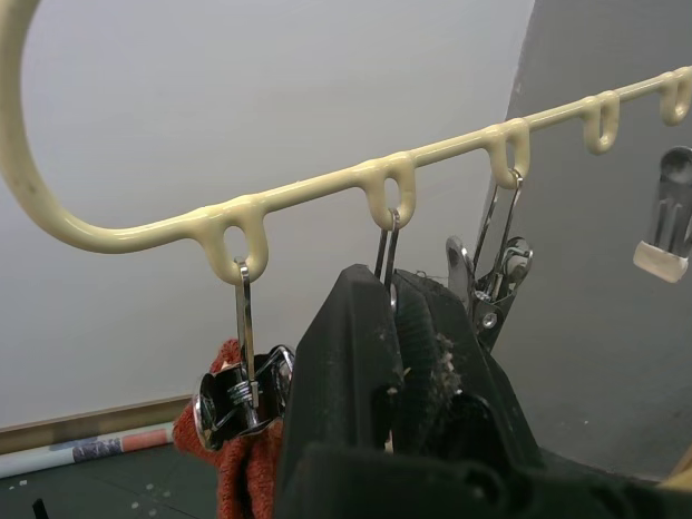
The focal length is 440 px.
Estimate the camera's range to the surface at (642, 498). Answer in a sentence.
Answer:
From the lens, the surface at (642, 498) is about 0.047 m away.
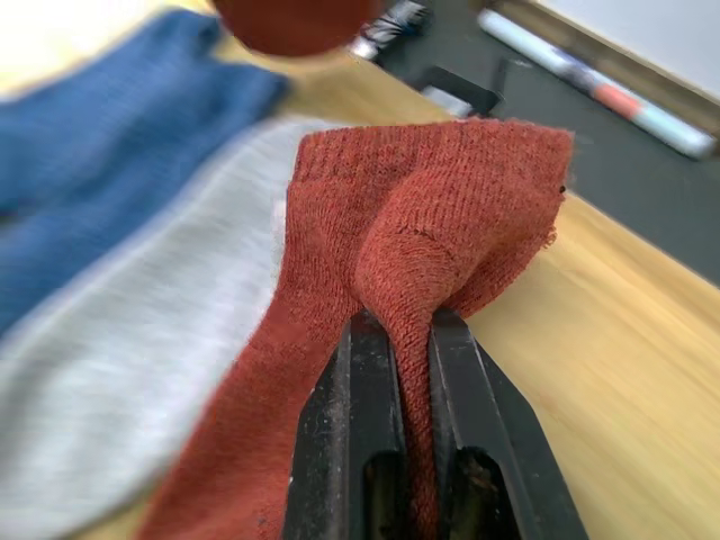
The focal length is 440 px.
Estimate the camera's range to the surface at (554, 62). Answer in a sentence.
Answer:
From the lens, the surface at (554, 62) is about 0.977 m away.
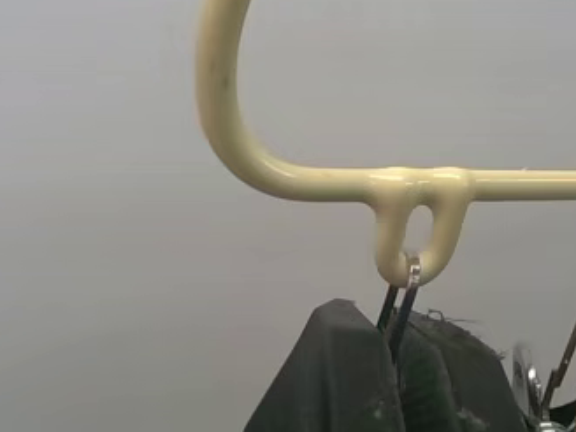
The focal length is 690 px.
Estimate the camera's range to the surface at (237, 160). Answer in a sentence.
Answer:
From the lens, the surface at (237, 160) is about 0.098 m away.
